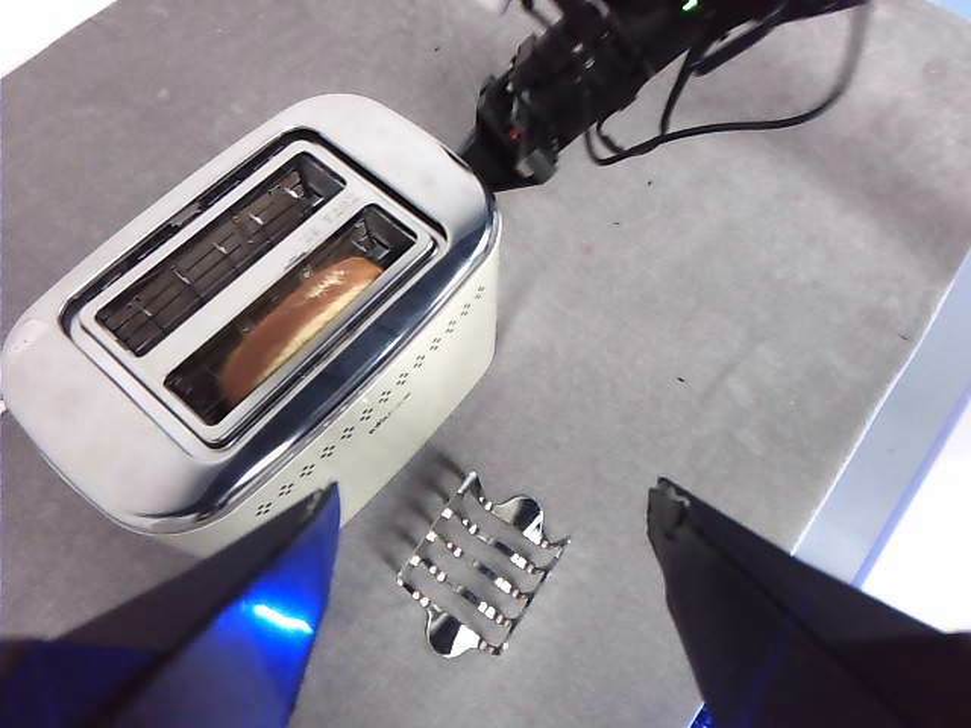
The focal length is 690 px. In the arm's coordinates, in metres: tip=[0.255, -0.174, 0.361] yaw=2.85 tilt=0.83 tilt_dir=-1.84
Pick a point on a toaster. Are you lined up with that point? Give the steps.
Toaster: at (264, 345)
Going straight down, the gripper lands at: (512, 653)
Offset right in the image ≈ -0.117 m
Offset up in the image ≈ 0.125 m
Image right, in the arm's axes = (cos(yaw), sin(yaw)) = (cos(2.85), sin(2.85)) = (-0.958, 0.287)
Image up, in the arm's axes = (-sin(yaw), cos(yaw)) = (-0.287, -0.958)
Move = offset right * image right + offset up * image up = -0.117 * (-0.958, 0.287) + 0.125 * (-0.287, -0.958) = (0.076, -0.153) m
New position = tip + move = (0.255, -0.174) + (0.076, -0.153) = (0.331, -0.327) m
Distance to move = sqrt(0.076^2 + (-0.153)^2) = 0.171 m
Lined up (within 0.02 m)? 0.171 >= 0.02, so no
